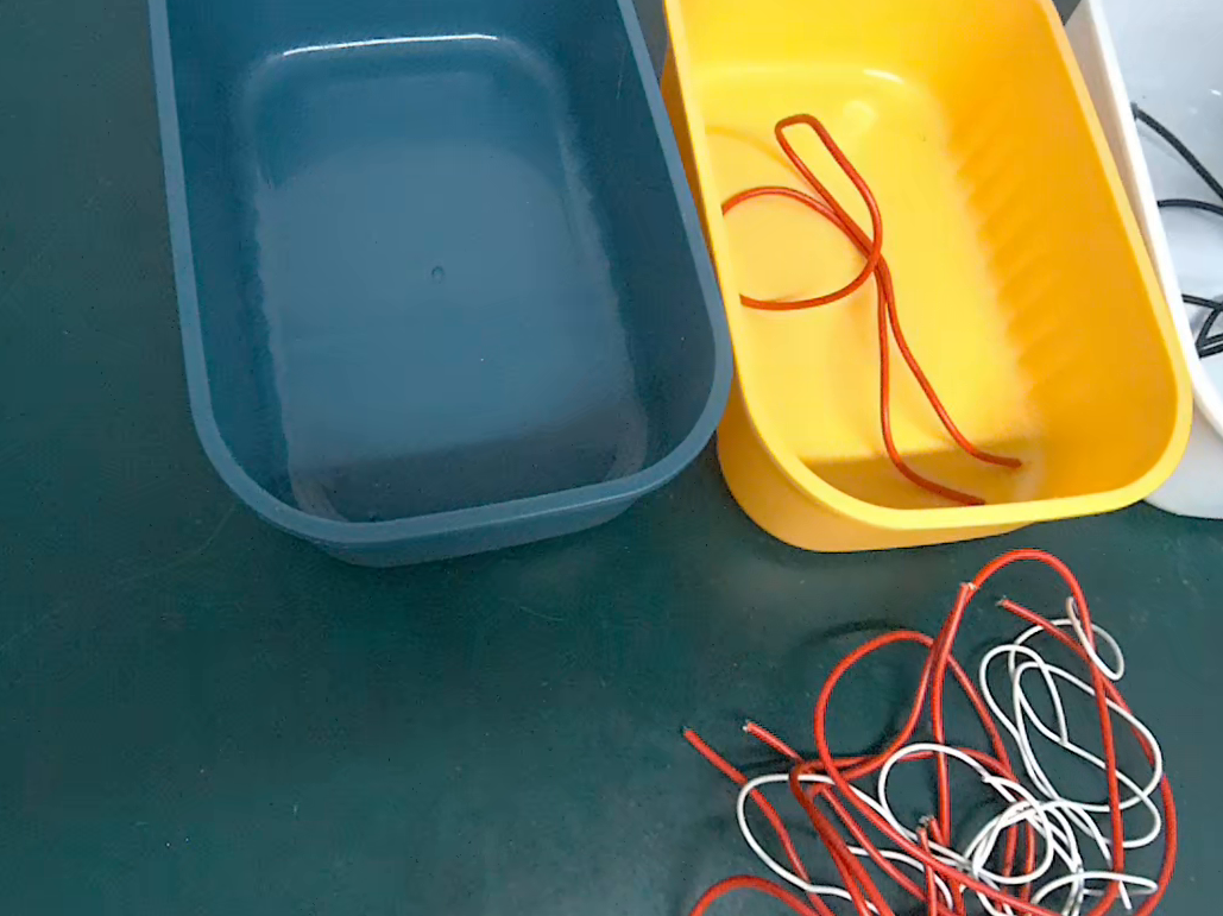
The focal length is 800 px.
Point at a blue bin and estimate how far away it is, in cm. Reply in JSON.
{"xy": [456, 342], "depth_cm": 31.1}
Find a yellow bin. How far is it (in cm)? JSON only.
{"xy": [876, 21], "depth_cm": 35.4}
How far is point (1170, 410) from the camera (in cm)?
27.5
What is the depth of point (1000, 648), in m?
0.304
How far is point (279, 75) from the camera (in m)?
0.333
